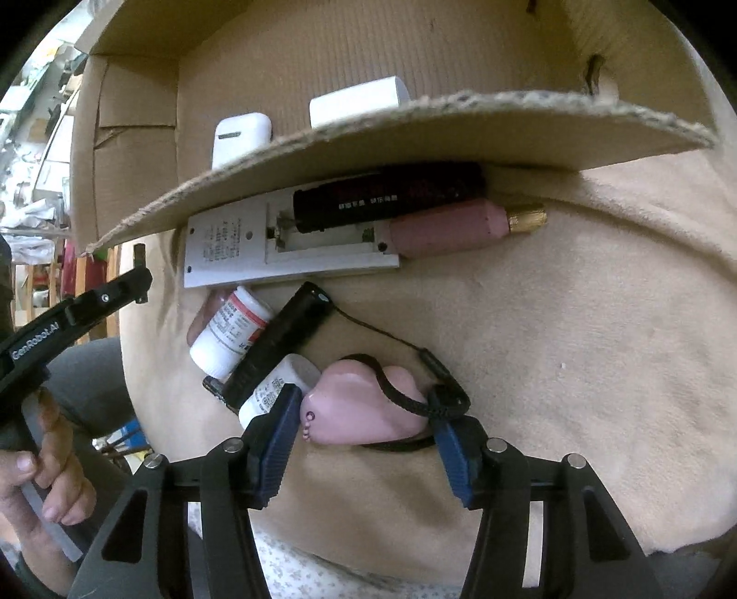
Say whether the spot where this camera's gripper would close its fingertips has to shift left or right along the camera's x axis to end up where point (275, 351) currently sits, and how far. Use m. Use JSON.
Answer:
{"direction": "left", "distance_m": 0.047}

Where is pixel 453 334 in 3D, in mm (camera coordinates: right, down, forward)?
(38, 7, 118)

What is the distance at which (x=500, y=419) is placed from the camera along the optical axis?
0.111 metres

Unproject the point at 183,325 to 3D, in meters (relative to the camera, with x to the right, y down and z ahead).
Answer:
(-0.152, 0.005, 0.200)

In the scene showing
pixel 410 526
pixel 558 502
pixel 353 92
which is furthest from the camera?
pixel 410 526

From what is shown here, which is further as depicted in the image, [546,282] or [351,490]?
[351,490]

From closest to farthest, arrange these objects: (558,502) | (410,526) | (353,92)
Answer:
(558,502), (353,92), (410,526)

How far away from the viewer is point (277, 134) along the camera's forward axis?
145 mm

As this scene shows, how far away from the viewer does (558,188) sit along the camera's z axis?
0.302 ft

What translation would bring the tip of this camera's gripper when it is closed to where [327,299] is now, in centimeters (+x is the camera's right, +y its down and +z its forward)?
(-2.0, -4.6, 0.6)

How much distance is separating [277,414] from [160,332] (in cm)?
21.3

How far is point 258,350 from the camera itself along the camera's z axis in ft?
0.457

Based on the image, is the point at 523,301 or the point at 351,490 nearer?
the point at 523,301

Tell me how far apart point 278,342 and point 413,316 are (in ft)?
0.220

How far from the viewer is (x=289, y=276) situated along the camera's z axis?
0.138m

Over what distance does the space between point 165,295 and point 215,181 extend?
20.0 cm

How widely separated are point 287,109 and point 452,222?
0.428 ft

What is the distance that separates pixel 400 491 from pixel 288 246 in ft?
0.460

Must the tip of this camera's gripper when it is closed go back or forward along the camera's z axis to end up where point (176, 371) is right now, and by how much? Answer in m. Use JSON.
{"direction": "forward", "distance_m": 0.082}

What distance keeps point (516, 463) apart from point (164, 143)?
0.301 m

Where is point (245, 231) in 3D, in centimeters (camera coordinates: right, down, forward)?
(-6.4, -4.6, 13.6)

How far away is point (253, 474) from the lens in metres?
0.063

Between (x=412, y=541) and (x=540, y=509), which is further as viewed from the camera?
(x=412, y=541)

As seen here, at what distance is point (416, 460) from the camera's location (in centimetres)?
12.8

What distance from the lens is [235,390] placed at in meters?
0.143

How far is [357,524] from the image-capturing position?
145 mm

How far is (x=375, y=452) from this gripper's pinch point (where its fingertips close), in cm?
3.4
